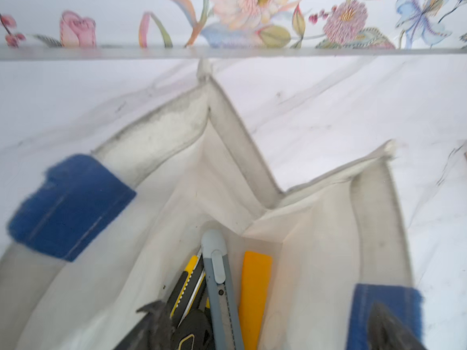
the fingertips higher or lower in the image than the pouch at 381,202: lower
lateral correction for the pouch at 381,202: right
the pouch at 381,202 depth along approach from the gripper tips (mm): 61
